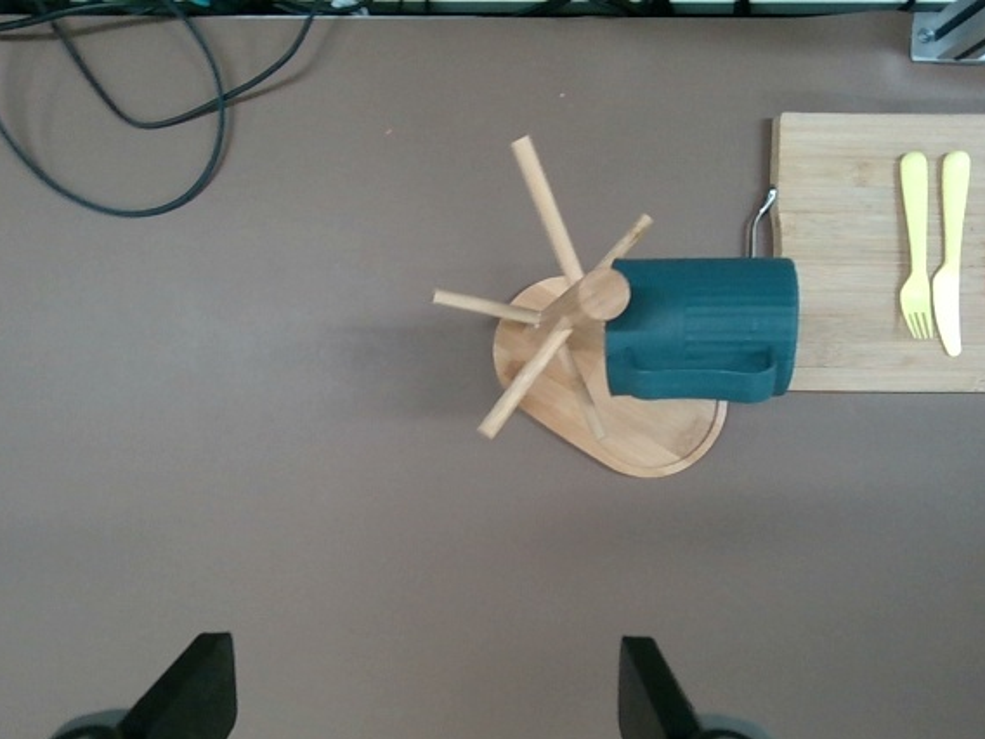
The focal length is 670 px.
Q1. gripper to the dark teal cup @ (708, 328): go left or go right?
A1. right

Q2. Measured only along the gripper's pointing direction, how far away from the fingertips is the dark teal cup @ (708, 328)? I need it in centimeters.
A2. ~19.1 cm

Q3. Is the dark teal cup @ (708, 328) higher or lower than the gripper's aim point in the wrist camera, and by what distance? I need it in centimeters.
A3. up 9.5 cm

